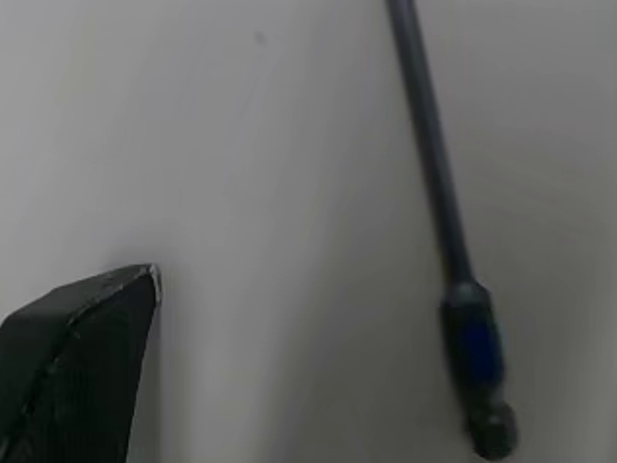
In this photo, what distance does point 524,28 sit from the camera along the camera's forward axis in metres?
0.10

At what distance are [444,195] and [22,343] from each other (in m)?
0.06

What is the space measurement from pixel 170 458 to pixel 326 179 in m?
0.04

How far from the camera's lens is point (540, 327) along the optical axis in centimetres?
10.5

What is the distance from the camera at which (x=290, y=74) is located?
0.10m

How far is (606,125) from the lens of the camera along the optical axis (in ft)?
0.34

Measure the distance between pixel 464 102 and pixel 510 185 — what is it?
13 millimetres

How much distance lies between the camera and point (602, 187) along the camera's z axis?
10.4 centimetres

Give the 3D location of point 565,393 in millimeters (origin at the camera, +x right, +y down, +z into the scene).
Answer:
(35, 22, 105)

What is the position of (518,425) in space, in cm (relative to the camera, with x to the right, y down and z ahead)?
(2.9, 2.7, 10.5)

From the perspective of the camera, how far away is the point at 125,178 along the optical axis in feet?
0.34

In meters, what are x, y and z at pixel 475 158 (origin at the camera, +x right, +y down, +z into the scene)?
(0.023, -0.010, 0.103)

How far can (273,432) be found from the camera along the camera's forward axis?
105 millimetres

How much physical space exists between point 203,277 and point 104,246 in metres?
0.01

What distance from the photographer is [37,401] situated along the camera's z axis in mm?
68

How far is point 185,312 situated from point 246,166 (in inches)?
0.83

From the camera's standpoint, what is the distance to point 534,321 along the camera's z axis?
4.11 inches

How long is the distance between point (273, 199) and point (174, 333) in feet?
0.07
